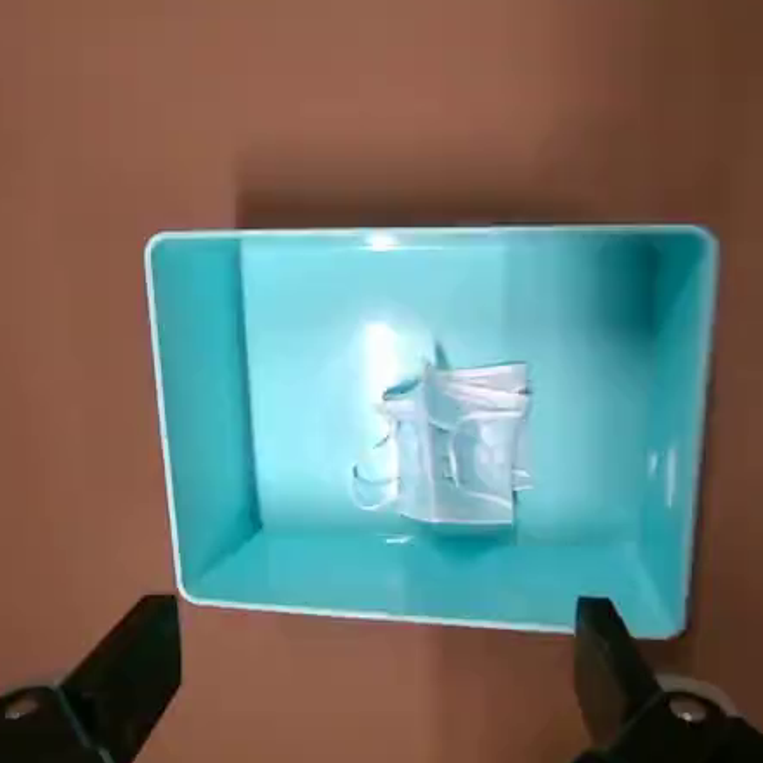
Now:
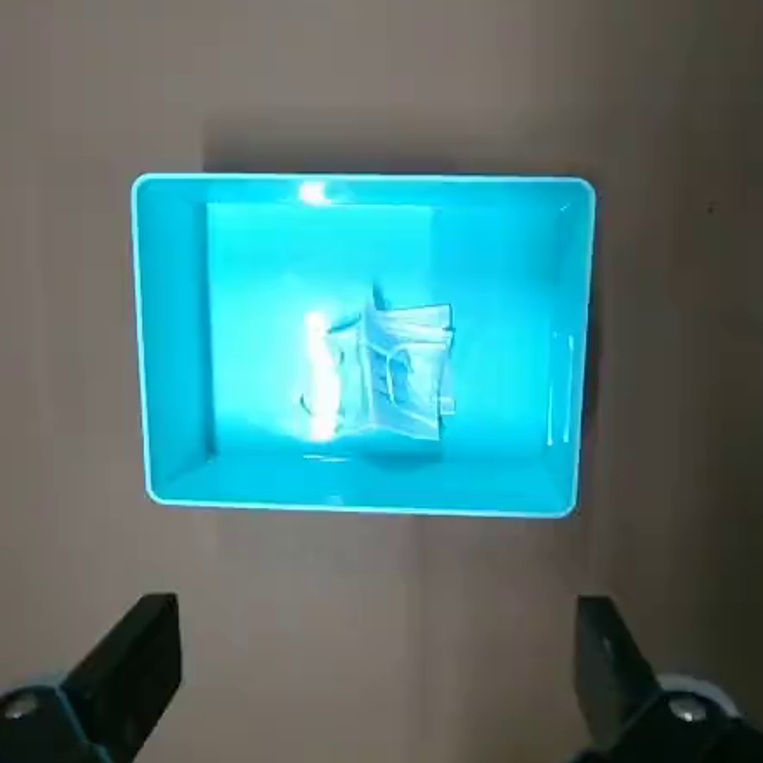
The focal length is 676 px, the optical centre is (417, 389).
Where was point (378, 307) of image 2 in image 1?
[441, 368]
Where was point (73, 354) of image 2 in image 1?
[105, 416]
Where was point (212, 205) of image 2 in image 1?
[247, 251]
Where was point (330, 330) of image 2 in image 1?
[385, 393]
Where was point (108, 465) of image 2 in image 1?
[146, 535]
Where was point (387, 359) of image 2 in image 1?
[450, 435]
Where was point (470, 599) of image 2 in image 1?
[551, 696]
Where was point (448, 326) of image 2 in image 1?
[524, 389]
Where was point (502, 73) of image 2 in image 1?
[590, 78]
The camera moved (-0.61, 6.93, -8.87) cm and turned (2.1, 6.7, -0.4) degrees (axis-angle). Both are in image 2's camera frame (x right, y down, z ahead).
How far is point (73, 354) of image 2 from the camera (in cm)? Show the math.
In image 1: (105, 416)
Lens distortion: small
With the camera's turn undone = (105, 416) rotated by (-2.1, -6.7, 0.4) degrees = (2, 441)
Parallax in y = 441 - 354 = 87 px
Pixels from centre = 441 - 389 = 52 px
Depth = (focal length * move down - pixels from centre * move ahead) / parallax = (676 * 6.93 - 52 * (-8.87)) / 87 = (4684.68 - (-461.24)) / 87 = 5145.92 / 87 = 59.1 cm
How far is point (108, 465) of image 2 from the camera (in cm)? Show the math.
In image 1: (146, 535)
Lens distortion: small
With the camera's turn undone = (146, 535) rotated by (-2.1, -6.7, 0.4) degrees = (45, 568)
Parallax in y = 568 - 465 = 103 px
Pixels from centre = 568 - 389 = 179 px
Depth = (focal length * move down - pixels from centre * move ahead) / parallax = (676 * 6.93 - 179 * (-8.87)) / 103 = (4684.68 - (-1587.73)) / 103 = 6272.41 / 103 = 60.9 cm
